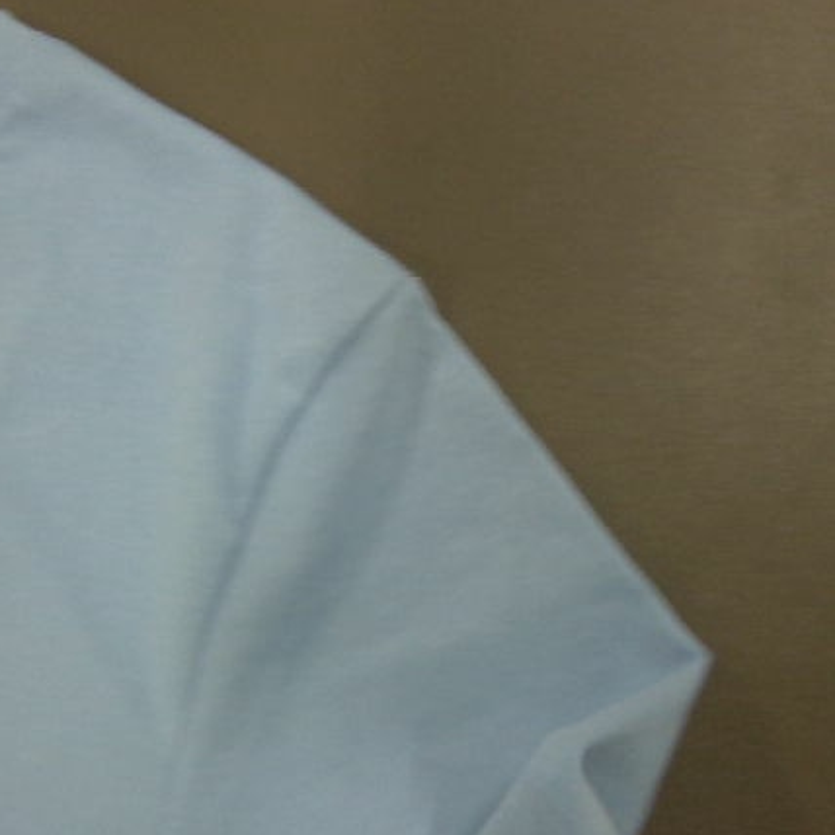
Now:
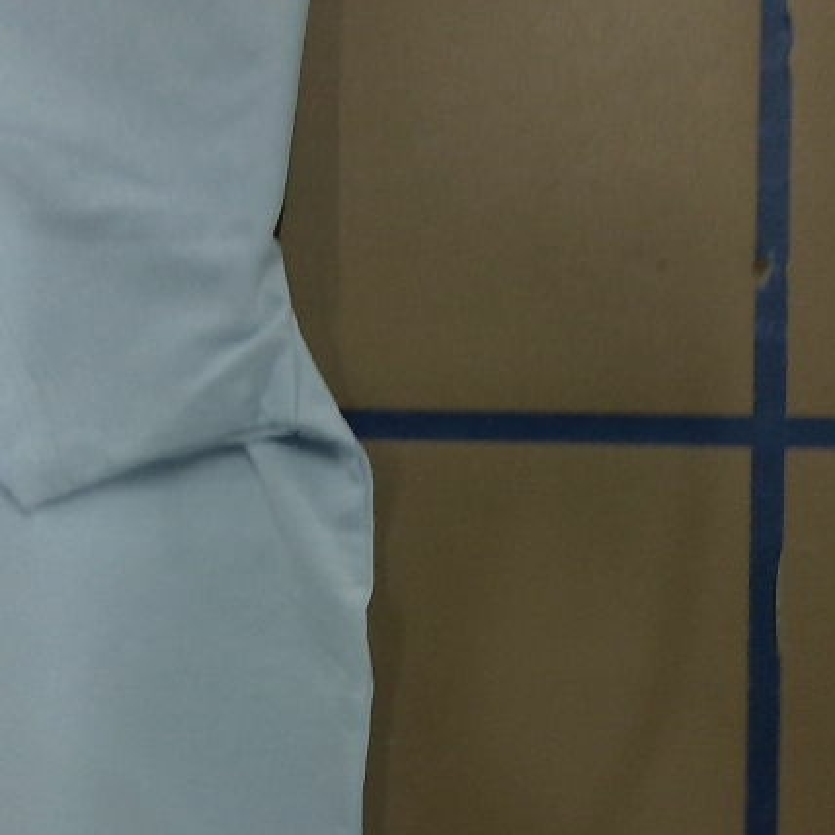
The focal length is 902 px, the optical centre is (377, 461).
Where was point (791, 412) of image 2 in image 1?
out of view
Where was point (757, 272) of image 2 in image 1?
out of view
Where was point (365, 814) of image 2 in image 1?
out of view
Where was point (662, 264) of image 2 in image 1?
out of view
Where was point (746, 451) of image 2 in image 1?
out of view
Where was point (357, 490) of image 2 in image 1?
out of view
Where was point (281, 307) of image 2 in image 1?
out of view
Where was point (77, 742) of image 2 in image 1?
out of view
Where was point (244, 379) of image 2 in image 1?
out of view
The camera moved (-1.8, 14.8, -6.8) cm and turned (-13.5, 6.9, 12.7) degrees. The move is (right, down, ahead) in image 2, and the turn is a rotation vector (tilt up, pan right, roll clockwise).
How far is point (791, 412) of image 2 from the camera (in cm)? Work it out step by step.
In image 1: out of view, so can't triangulate
Depth ≈ 27.4 cm
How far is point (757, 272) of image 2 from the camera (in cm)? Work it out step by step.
In image 1: out of view, so can't triangulate
Depth ≈ 27.5 cm
